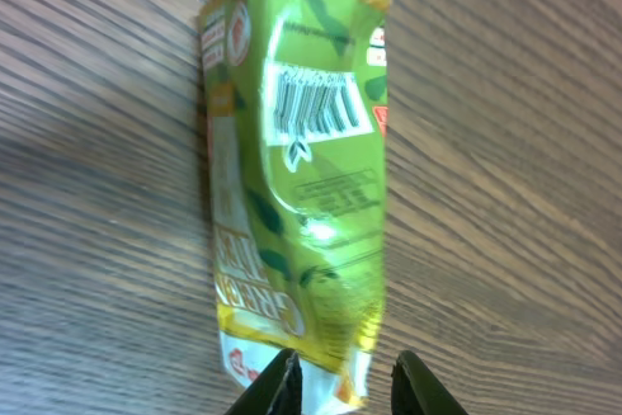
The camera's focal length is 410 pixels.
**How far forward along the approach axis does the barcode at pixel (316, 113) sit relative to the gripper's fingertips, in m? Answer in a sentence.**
The forward distance from the fingertips along the gripper's pointing direction to the barcode at pixel (316, 113) is 0.029 meters.

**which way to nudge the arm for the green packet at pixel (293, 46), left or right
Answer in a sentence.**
Aligning the TCP with the green packet at pixel (293, 46) requires a shift to the left.

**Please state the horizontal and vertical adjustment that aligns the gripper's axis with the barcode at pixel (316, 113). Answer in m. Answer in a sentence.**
The sideways and vertical offset from the gripper's axis to the barcode at pixel (316, 113) is 0.007 meters to the left and 0.053 meters up.

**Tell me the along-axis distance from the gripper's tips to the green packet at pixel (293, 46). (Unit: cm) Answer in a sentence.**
Only counting the approach direction, the green packet at pixel (293, 46) is forward of the fingertip plane by 3.2 centimeters.

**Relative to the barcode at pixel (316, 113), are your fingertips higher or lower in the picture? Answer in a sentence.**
The fingertips are lower in the picture.

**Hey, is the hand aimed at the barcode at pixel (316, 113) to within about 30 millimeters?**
No

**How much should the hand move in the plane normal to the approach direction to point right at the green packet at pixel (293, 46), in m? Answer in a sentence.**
In the gripper's frame, pointing the fingers straight at the green packet at pixel (293, 46) calls for a shift of 0.012 meters to the left and 0.069 meters up.

